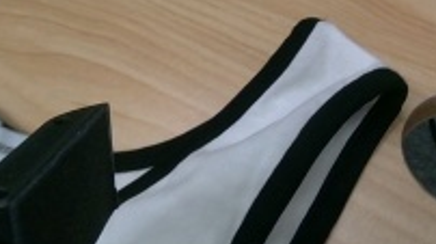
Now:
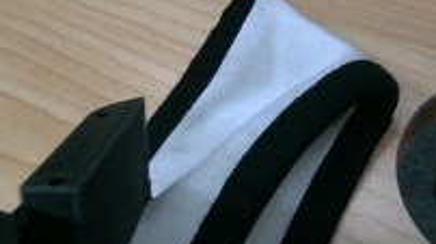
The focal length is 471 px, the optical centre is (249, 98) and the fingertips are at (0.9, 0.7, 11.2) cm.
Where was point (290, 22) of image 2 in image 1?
[338, 40]
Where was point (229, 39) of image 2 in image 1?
[297, 47]
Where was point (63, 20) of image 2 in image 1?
[158, 22]
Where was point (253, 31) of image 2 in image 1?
[315, 43]
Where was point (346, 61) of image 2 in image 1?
[376, 67]
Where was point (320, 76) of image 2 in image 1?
[358, 75]
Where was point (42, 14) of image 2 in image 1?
[139, 15]
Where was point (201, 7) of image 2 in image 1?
[267, 25]
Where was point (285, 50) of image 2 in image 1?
[335, 57]
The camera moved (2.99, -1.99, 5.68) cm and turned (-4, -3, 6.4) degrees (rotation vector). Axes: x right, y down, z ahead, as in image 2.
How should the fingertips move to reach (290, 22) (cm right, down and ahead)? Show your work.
Same point in image 1: (338, 40)
Lens distortion: small
Corrected for the turn = (338, 40) rotated by (4, 3, -6.4) degrees = (356, -6)
Disparity in x = 356 - 290 = 66 px
Pixels from centre = 356 - 249 = 107 px
Depth = (focal length * move right - pixels from centre * move ahead) / disparity = (471 * 2.99 - 107 * 5.68) / 66 = (1408.29 - 607.76) / 66 = 800.53 / 66 = 12.1 cm
Right of the camera = (x - centre x) * depth / focal length = (290 - 249) * 12.1 / 471 = 1.1 cm
Down from the camera = (y - centre y) * depth / focal length = (22 - 98) * 12.1 / 471 = -2.0 cm
From the fingertips = (right, down, depth) - fingertips = (1.1, -2.0, 12.1) - (0.9, 0.7, 11.2) = (0.2, -2.7, 0.9) cm
Would closing now pinch that exact spot? no
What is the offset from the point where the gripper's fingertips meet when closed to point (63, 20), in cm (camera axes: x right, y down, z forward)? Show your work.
Same point in image 1: (158, 22)
Lens distortion: small
Corrected for the turn = (158, 22) rotated by (4, 3, -6.4) degrees = (173, -2)
Disparity in x = 173 - 63 = 110 px
Pixels from centre = 173 - 249 = -76 px
Depth = (focal length * move right - pixels from centre * move ahead) / disparity = (471 * 2.99 - (-76) * 5.68) / 110 = (1408.29 - (-431.68)) / 110 = 1839.97 / 110 = 16.7 cm
Right of the camera = (x - centre x) * depth / focal length = (63 - 249) * 16.7 / 471 = -6.6 cm
Down from the camera = (y - centre y) * depth / focal length = (20 - 98) * 16.7 / 471 = -2.8 cm
From the fingertips = (right, down, depth) - fingertips = (-6.6, -2.8, 16.7) - (0.9, 0.7, 11.2) = (-7.5, -3.5, 5.5) cm
Would closing now pinch that exact spot? no
